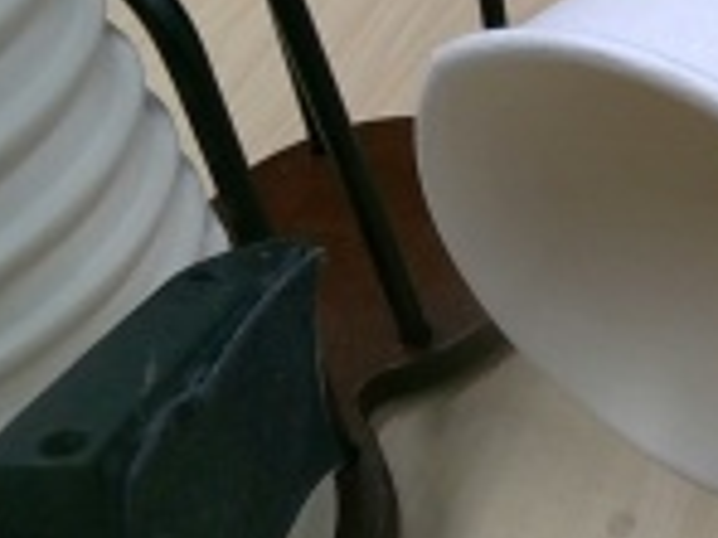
Tell me whether the spot at <429, 181> is closer to the camera than the spot at <235, 346>.
a: Yes b: No
b
Estimate the camera's range to the spot at <652, 511>.
a: 21.8 cm b: 37.7 cm
a
what is distance of the spot at <26, 501> to the camera
a: 14.8 cm b: 6.9 cm c: 3.2 cm
b
Seen from the camera, which is farther off, the spot at <613, 220> or the spot at <332, 109>?
a: the spot at <613, 220> b: the spot at <332, 109>
b
depth from camera for the spot at <540, 254>
a: 16.0 cm b: 29.9 cm
a
Say how far the spot at <540, 254> is from the spot at <26, 501>.
a: 10.3 cm b: 5.9 cm
a
